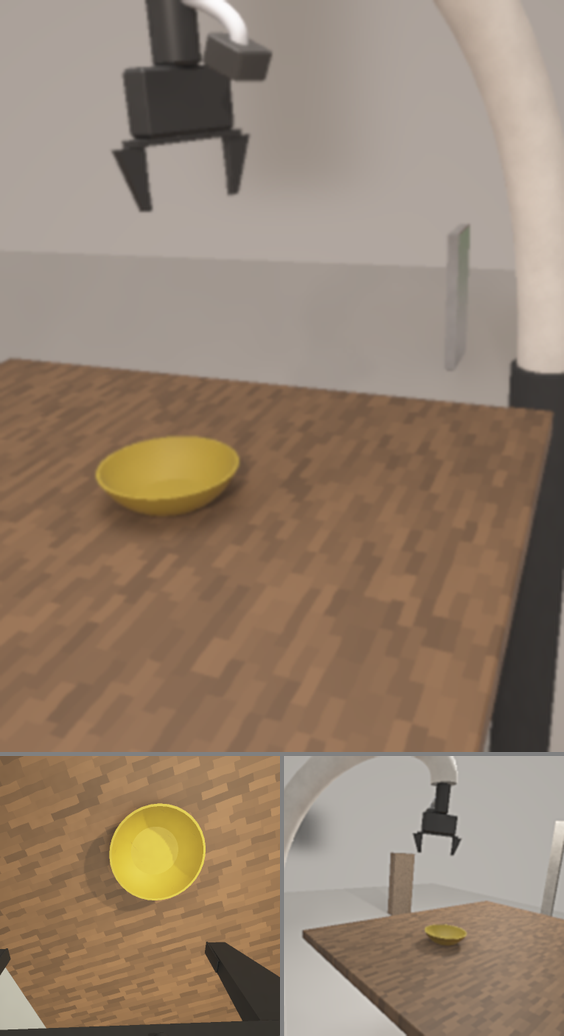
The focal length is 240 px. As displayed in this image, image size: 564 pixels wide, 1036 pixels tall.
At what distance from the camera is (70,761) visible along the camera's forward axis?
13.02 inches

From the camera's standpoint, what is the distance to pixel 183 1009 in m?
0.502

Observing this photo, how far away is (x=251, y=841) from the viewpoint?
386 mm

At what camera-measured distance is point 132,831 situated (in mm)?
357

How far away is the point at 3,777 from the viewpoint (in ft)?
1.084

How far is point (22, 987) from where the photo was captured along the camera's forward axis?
1.499 feet

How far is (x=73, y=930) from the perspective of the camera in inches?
16.54

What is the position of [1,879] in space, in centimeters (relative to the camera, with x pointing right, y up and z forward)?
(-22.4, 2.5, 38.0)

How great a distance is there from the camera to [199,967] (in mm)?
465

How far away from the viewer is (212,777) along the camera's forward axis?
1.153 feet
